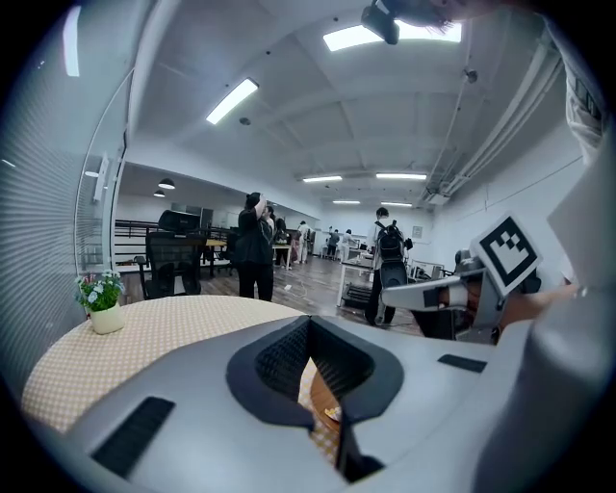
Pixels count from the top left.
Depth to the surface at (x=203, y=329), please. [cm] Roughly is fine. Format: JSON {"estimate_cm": 39}
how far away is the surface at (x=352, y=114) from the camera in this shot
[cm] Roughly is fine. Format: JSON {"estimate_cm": 229}
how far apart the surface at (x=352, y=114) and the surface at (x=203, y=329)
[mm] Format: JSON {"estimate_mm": 3754}
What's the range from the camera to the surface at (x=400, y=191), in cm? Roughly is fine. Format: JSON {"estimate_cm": 491}
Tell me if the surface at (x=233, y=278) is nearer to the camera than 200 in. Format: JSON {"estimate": true}
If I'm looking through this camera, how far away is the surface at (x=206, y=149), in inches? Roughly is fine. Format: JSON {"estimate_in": 103}
